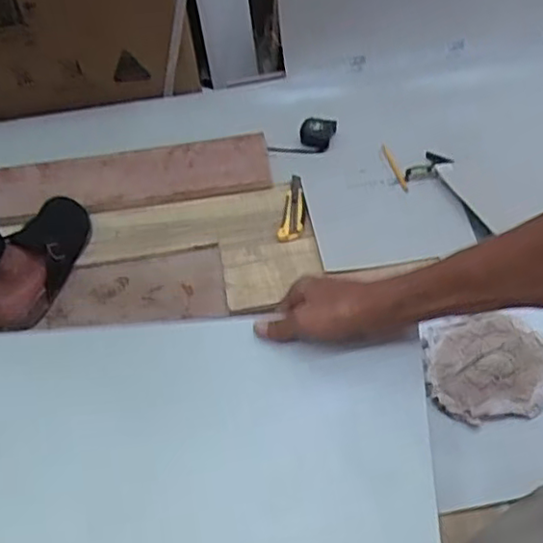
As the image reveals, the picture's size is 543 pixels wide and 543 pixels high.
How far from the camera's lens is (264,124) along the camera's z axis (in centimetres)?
129.7

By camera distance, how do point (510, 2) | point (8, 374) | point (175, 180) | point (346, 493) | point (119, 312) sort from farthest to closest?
point (510, 2) > point (175, 180) > point (119, 312) > point (8, 374) > point (346, 493)

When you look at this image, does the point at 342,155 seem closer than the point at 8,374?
No

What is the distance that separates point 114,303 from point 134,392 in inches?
16.31

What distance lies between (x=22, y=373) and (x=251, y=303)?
399 millimetres

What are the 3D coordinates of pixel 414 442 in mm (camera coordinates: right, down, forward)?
(134, 160, 598)

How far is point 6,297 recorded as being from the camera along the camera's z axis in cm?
97.8

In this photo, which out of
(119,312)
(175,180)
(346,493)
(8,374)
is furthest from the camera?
(175,180)

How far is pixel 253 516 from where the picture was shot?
1.958 feet

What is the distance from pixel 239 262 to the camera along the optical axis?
41.46 inches

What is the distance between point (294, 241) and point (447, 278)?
0.537 meters

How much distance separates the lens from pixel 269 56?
5.776 ft

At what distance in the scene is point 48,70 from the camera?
4.276 feet

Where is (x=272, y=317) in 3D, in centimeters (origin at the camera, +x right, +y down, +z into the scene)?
(0.2, 4.7, 66.4)

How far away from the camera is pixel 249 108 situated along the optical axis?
1.390 meters

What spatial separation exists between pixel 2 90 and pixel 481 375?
42.05 inches

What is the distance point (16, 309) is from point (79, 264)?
131mm

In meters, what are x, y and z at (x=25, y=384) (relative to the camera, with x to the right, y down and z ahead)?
(-0.245, 0.113, 0.661)

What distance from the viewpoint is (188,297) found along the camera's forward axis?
3.389ft

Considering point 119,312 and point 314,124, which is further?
point 314,124

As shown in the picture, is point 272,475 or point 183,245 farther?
point 183,245

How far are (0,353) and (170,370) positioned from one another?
18.5 centimetres

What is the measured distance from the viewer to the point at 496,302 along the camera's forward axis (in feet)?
1.756
